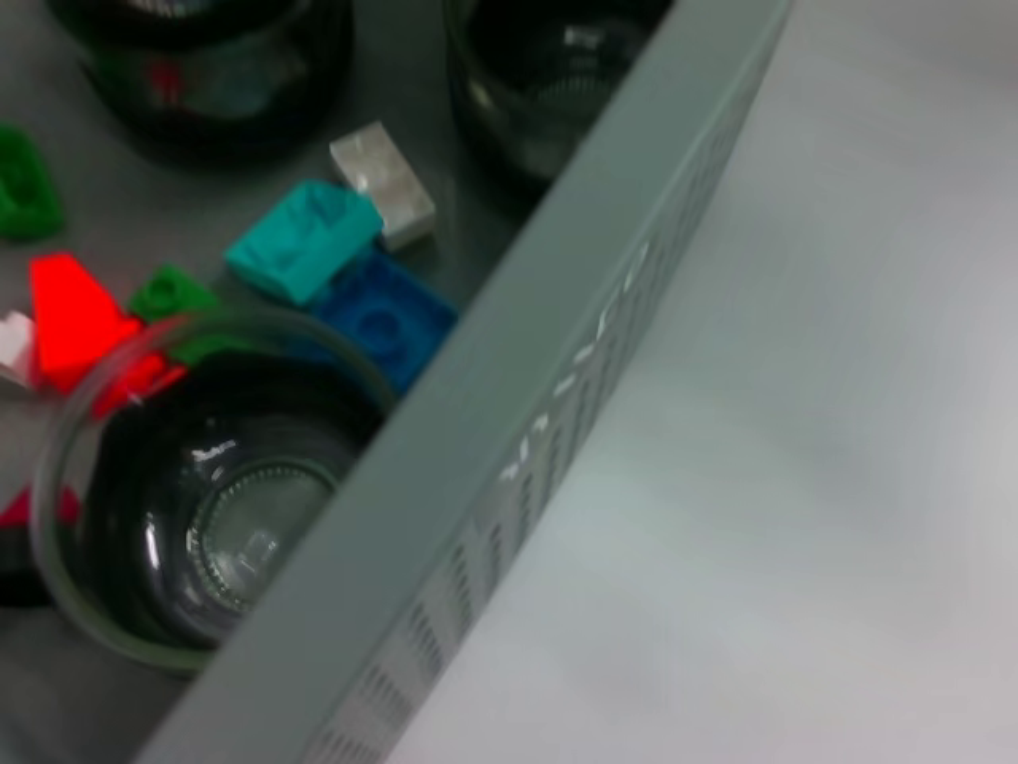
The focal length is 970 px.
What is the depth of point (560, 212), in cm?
9.3
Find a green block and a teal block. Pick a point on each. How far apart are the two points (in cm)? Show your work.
Green block: at (29, 206), depth: about 26.7 cm
Teal block: at (323, 223), depth: about 25.0 cm
Difference across the image: about 8.3 cm
Depth difference = 26.7 - 25.0 = 1.7 cm
Straight-line distance = sqrt(difference across the image^2 + depth difference^2) = sqrt(8.3^2 + 1.7^2) = 8.5 cm
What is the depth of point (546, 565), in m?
0.239
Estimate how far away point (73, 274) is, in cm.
24.2
